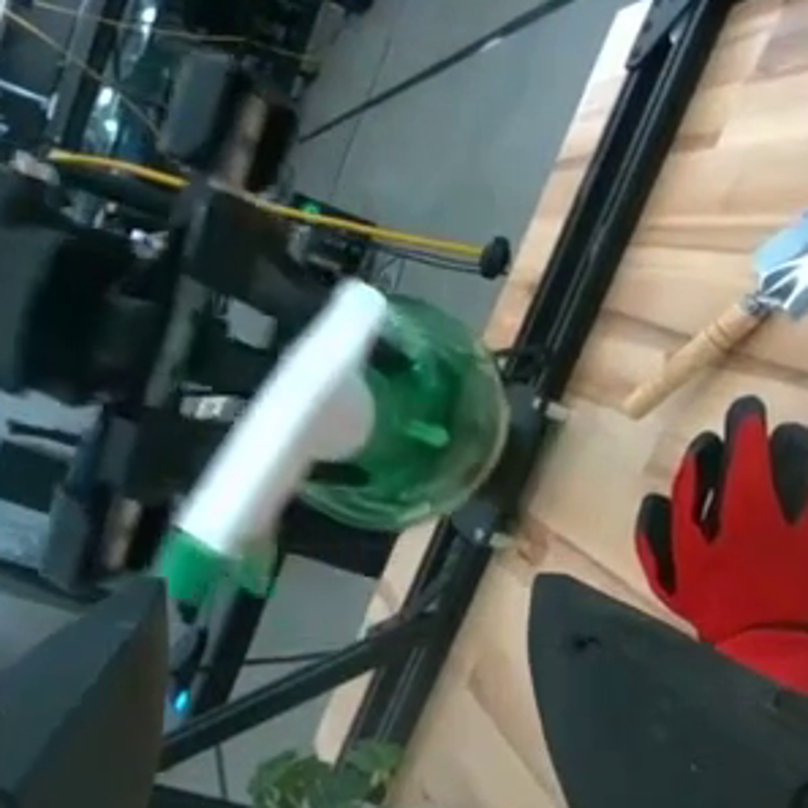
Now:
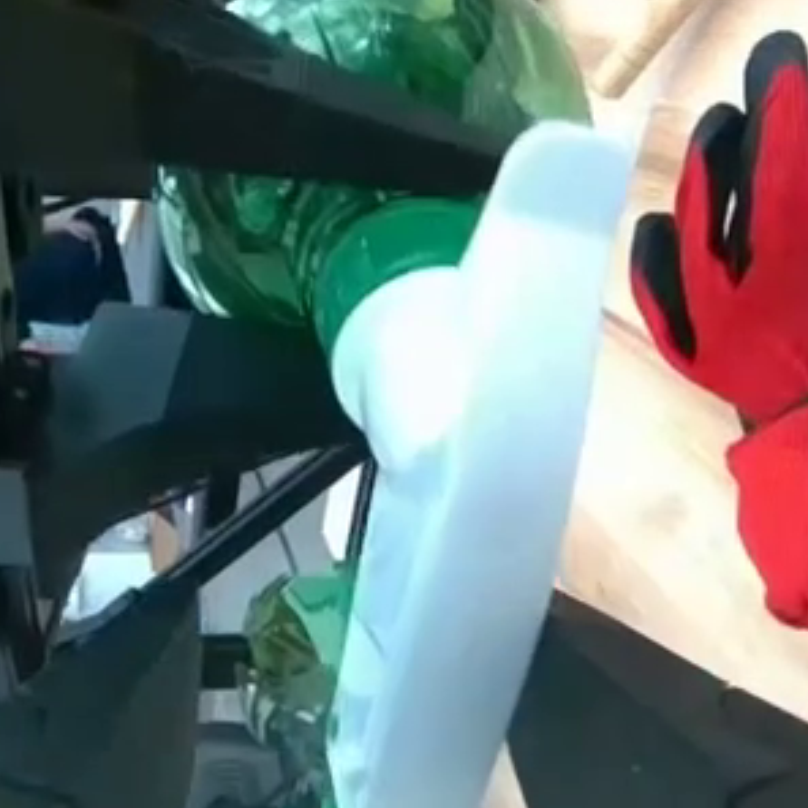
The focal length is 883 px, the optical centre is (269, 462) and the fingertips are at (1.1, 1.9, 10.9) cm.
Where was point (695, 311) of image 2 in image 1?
[677, 559]
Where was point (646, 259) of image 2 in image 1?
[647, 524]
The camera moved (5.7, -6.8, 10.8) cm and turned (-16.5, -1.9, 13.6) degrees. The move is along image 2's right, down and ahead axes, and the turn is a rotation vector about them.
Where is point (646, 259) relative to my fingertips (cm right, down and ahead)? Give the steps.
Same point in image 1: (647, 524)
Lens distortion: small
Corrected for the turn = (647, 524) rotated by (16.5, 1.9, -13.6) degrees = (670, 167)
Shift in y = 167 - 259 = -92 px
Pixels from centre = 167 - 462 = -295 px
Depth = (focal length * move down - pixels from centre * move ahead) / shift = (883 * (-6.8) - (-295) * 10.8) / (-92) = (-6004.4 - (-3186)) / (-92) = -2818.4 / (-92) = 30.6 cm
Right of the camera = (x - centre x) * depth / focal length = (646 - 269) * 30.6 / 883 = 13.1 cm
Down from the camera = (y - centre y) * depth / focal length = (259 - 462) * 30.6 / 883 = -7.0 cm
Offset = (right, down, depth) - fingertips = (13.1, -7.0, 30.6) - (1.1, 1.9, 10.9) = (12.0, -8.9, 19.7) cm
Between the fingers? no
